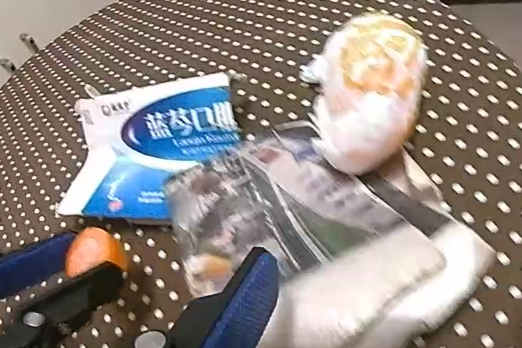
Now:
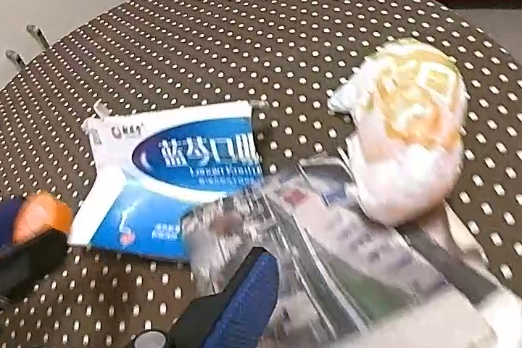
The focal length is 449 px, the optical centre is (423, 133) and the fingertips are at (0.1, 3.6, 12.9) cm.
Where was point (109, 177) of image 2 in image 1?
[100, 156]
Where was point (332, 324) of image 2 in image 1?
[297, 261]
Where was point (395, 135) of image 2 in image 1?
[352, 85]
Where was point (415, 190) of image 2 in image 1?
[372, 134]
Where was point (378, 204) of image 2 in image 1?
[341, 153]
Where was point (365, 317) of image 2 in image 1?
[326, 252]
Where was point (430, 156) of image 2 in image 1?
[384, 101]
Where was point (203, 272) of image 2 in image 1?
[183, 227]
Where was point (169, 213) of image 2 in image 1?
[154, 181]
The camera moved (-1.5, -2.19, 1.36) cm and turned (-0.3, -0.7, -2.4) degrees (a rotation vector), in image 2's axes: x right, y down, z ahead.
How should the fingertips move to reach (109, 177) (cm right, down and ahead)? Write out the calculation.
Same point in image 1: (100, 156)
Lens distortion: too large to triangulate
Depth ≈ 21.6 cm
Right of the camera ≈ -18.6 cm
Down from the camera ≈ 2.6 cm
From the fingertips = (right, down, depth) - fingertips = (-18.6, 2.6, 21.6) - (0.1, 3.6, 12.9) = (-18.7, -1.0, 8.7) cm
Between the fingers? no
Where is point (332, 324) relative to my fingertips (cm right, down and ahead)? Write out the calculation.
Same point in image 1: (297, 261)
Lens distortion: too large to triangulate
Depth ≈ 14.3 cm
Right of the camera ≈ -3.2 cm
Down from the camera ≈ 6.6 cm
From the fingertips = (right, down, depth) - fingertips = (-3.2, 6.6, 14.3) - (0.1, 3.6, 12.9) = (-3.3, 3.0, 1.4) cm
Between the fingers? no
